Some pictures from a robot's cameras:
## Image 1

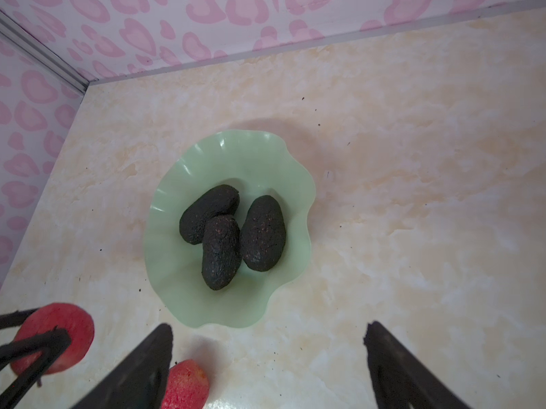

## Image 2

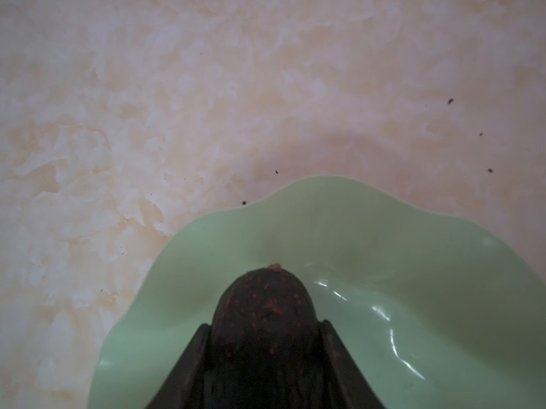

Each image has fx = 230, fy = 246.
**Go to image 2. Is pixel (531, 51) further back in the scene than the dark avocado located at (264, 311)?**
Yes

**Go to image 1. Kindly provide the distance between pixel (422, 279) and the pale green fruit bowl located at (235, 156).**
A string stretched from pixel (422, 279) to the pale green fruit bowl located at (235, 156) would measure 0.257 metres.

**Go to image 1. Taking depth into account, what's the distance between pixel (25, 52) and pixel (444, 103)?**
distance from pixel (25, 52) to pixel (444, 103) is roughly 0.859 metres

